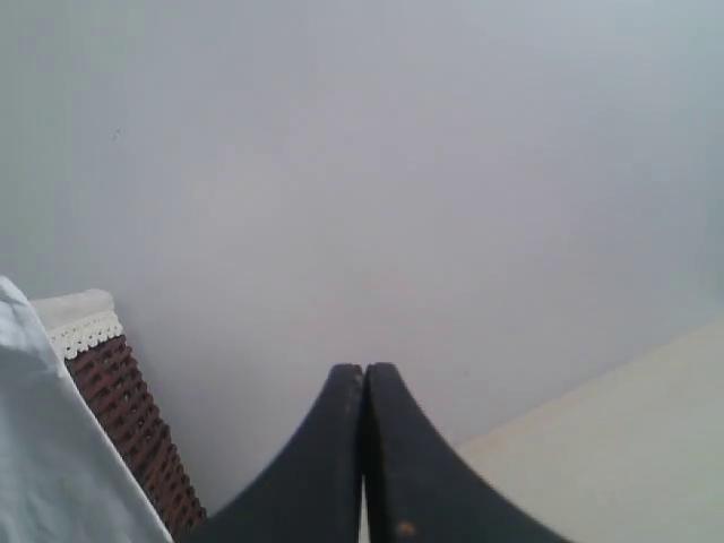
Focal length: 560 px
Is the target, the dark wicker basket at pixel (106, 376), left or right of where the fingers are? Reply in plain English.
My answer: left.

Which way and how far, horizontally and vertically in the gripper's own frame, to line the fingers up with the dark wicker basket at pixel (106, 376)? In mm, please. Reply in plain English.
You'd move 215 mm to the left and 196 mm down.

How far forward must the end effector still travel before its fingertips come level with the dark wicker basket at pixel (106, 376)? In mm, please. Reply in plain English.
About 315 mm along the axis.

